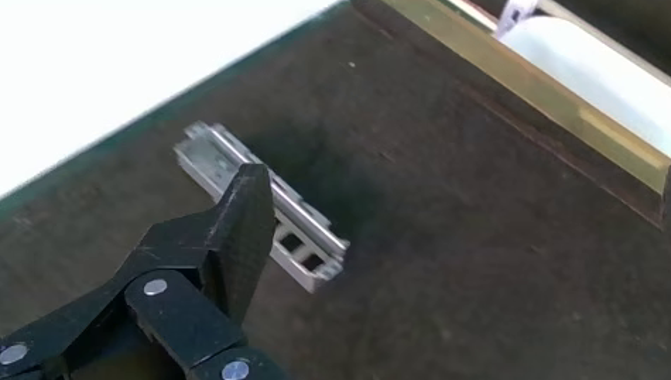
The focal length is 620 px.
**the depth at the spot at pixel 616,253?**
16.7 inches

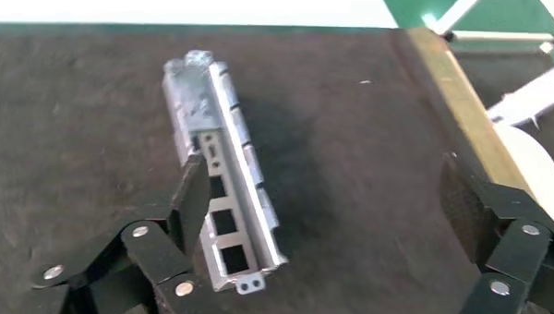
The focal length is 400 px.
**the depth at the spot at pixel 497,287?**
3.4 inches

